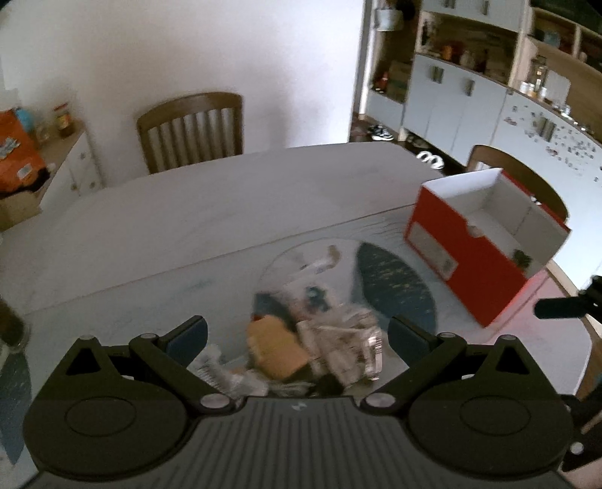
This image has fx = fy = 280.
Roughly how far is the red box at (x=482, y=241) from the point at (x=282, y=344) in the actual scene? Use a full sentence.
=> The Euclidean distance from the red box at (x=482, y=241) to the point at (x=282, y=344) measures 27.7 centimetres.
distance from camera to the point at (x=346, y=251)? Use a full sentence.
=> The point at (x=346, y=251) sits 42.9 centimetres from the camera.
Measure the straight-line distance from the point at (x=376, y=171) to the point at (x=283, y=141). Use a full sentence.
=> A straight line from the point at (x=376, y=171) to the point at (x=283, y=141) would be 86.4 centimetres long.
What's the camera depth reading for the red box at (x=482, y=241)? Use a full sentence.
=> The red box at (x=482, y=241) is at a depth of 30.9 centimetres.
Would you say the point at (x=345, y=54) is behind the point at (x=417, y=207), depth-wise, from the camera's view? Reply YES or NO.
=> YES.
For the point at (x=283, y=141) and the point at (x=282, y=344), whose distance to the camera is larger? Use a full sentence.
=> Between the point at (x=283, y=141) and the point at (x=282, y=344), the one lying at greater depth is the point at (x=283, y=141).
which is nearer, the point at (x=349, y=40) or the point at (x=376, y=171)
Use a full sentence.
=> Of the point at (x=376, y=171) and the point at (x=349, y=40), the one nearer the lens is the point at (x=376, y=171).
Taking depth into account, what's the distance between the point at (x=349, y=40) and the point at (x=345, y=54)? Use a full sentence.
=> The 3D distance between the point at (x=349, y=40) and the point at (x=345, y=54) comes to 8.5 centimetres.
